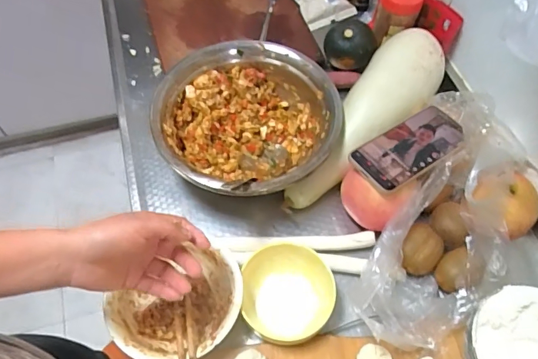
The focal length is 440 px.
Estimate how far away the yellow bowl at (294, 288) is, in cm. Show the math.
Opposite edges: (288, 243), (288, 345)
True span across the view ≈ 12.2 cm
Span in pixels = 345 - 243 = 102 px
Depth = focal length * true span / span in pixels = 440 * 12.2 / 102 = 52.6 cm
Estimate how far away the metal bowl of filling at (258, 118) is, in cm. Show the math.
Opposite edges: (149, 118), (344, 118)
True span across the view ≈ 27.7 cm
Span in pixels = 344 - 149 = 195 px
Depth = focal length * true span / span in pixels = 440 * 27.7 / 195 = 62.5 cm
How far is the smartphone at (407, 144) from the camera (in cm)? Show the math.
Opposite edges: (363, 176), (456, 121)
True span across the view ≈ 13.9 cm
Span in pixels = sqrt((456 - 363)^2 + (176 - 121)^2) = 108 px
Depth = focal length * true span / span in pixels = 440 * 13.9 / 108 = 56.6 cm
